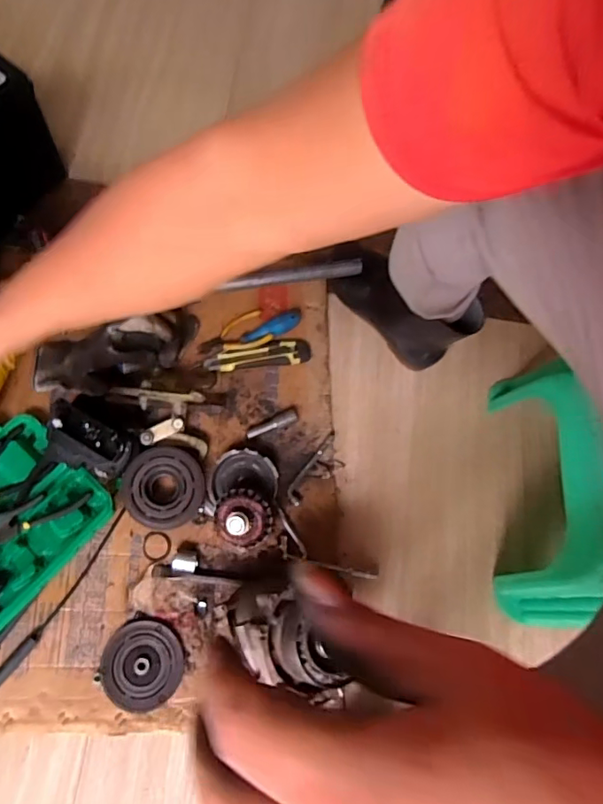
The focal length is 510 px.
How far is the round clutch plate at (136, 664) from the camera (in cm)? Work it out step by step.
Edges: (142, 615), (142, 714)
Real size across the view ≈ 12.8 cm
Apparent size = 714 - 615 = 99 px
Depth = focal length * real size / apparent size = 510 * 12.8 / 99 = 65.9 cm
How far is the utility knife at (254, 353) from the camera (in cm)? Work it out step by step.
Edges: (200, 361), (311, 350)
Real size across the view ≈ 17.4 cm
Apparent size = sqrt((311 - 200)^2 + (361 - 350)^2) = 112 px
Depth = focal length * real size / apparent size = 510 * 17.4 / 112 = 79.2 cm
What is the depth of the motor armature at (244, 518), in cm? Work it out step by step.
Edges: (244, 487), (244, 549)
Real size across the view ≈ 8.3 cm
Apparent size = 549 - 487 = 62 px
Depth = focal length * real size / apparent size = 510 * 8.3 / 62 = 68.3 cm
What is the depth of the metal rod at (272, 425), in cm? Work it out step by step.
Edges: (245, 436), (298, 413)
Real size across the view ≈ 8.7 cm
Apparent size = sqrt((298 - 245)^2 + (436 - 413)^2) = 58 px
Depth = focal length * real size / apparent size = 510 * 8.7 / 58 = 76.5 cm
